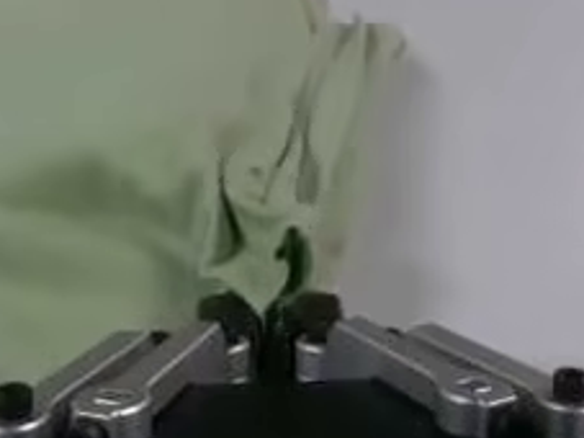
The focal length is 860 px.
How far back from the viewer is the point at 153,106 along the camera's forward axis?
297mm

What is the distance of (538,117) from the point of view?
0.348 metres

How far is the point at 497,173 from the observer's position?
314 millimetres

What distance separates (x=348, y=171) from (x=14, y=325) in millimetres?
116

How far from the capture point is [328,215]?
271mm

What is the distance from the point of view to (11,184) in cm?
25.7

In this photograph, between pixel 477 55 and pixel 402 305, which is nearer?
pixel 402 305

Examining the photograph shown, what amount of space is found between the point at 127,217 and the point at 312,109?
0.285ft

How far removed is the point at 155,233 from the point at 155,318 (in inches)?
1.00

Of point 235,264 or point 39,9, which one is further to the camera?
point 39,9

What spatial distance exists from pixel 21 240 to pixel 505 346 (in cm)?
14.6

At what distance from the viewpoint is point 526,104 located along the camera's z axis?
355 millimetres

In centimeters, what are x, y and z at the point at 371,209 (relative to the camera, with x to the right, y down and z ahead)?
(2.7, -0.3, 28.9)

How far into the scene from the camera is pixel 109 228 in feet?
0.838

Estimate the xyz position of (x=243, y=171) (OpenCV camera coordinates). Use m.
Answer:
(-0.016, -0.016, 0.278)

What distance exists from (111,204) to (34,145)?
0.035m

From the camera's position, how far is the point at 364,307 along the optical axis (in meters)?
0.262

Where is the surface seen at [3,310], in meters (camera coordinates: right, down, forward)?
(-0.084, 0.026, 0.250)

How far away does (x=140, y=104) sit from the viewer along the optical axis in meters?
0.299

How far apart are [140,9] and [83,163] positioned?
0.125m

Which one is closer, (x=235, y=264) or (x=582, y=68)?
(x=235, y=264)
